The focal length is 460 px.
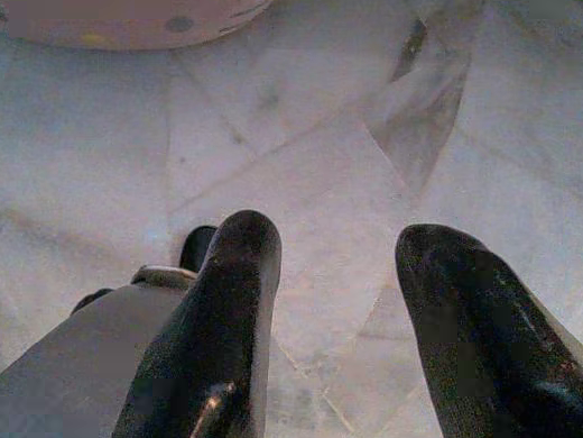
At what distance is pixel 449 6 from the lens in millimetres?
677

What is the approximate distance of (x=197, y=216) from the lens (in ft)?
2.045

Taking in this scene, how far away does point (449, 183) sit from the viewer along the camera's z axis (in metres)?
0.678

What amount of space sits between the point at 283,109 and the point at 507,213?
1.223 ft

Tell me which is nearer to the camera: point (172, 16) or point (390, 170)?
point (172, 16)

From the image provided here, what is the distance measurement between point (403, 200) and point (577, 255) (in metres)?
0.296

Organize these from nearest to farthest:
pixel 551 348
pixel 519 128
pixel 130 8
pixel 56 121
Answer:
1. pixel 551 348
2. pixel 130 8
3. pixel 56 121
4. pixel 519 128

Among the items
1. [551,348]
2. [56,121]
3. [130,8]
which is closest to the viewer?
[551,348]

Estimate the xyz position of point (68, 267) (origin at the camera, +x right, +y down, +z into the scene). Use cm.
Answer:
(-29.7, 6.5, 59.7)

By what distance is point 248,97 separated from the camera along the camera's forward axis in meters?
0.631

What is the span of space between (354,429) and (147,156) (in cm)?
48.0

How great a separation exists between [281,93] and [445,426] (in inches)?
23.53

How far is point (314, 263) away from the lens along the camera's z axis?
0.644 m

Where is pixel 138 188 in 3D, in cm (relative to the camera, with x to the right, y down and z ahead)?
(-20.8, -4.2, 61.0)

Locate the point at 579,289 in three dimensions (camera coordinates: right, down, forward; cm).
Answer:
(44.4, 10.8, 71.3)

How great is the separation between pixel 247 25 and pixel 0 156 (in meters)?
0.375

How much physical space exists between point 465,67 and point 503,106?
82 millimetres

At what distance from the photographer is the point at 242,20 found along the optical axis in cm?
55.0

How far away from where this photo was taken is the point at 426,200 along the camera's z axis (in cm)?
67.2

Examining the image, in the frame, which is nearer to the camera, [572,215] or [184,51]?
[184,51]

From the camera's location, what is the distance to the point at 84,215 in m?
0.599

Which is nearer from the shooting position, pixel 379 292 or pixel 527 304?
pixel 527 304

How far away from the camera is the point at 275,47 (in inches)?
25.01
